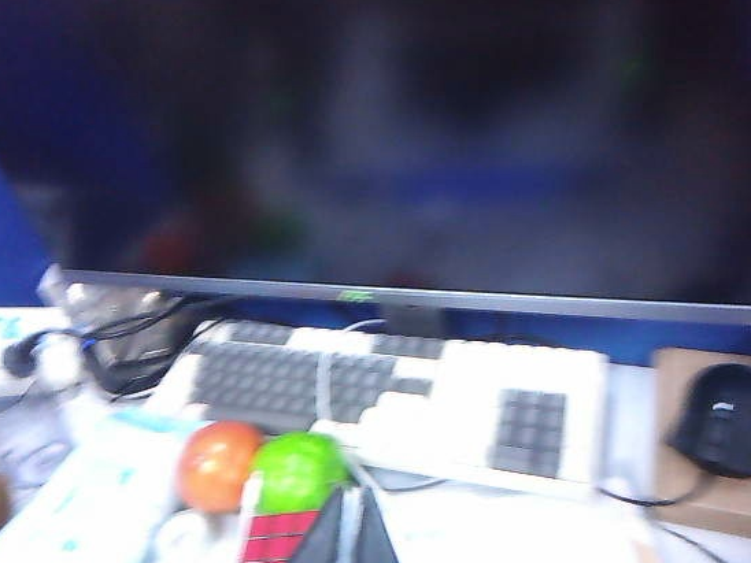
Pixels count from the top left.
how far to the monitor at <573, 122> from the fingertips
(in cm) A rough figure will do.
~32 cm
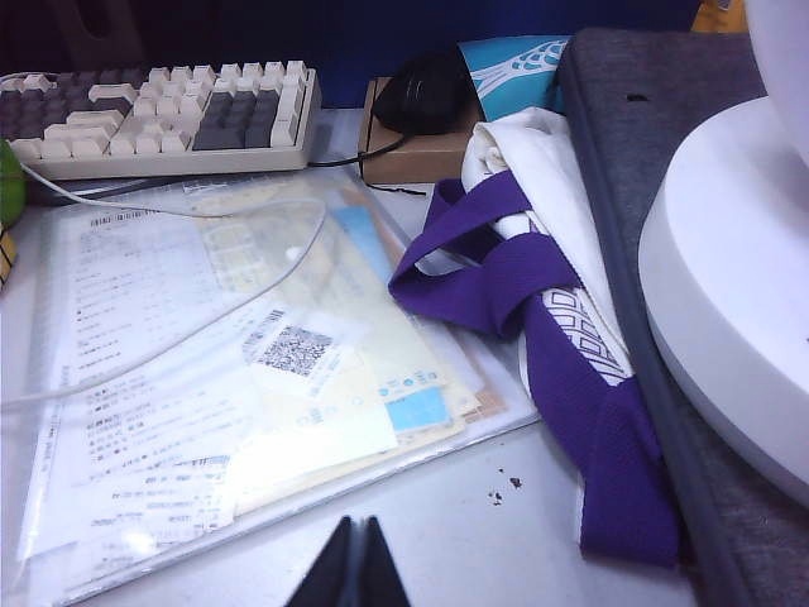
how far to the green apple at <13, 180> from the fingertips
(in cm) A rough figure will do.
~43 cm
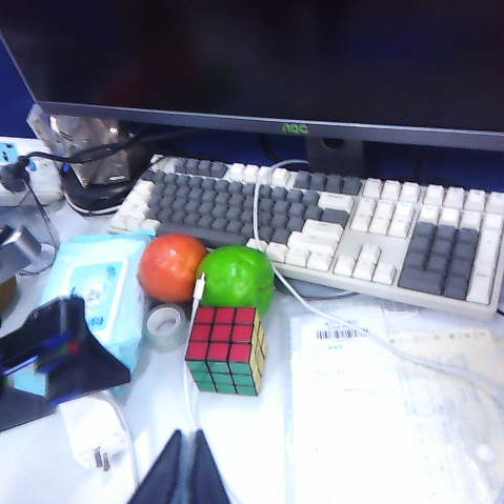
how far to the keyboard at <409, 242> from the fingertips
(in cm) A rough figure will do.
~42 cm
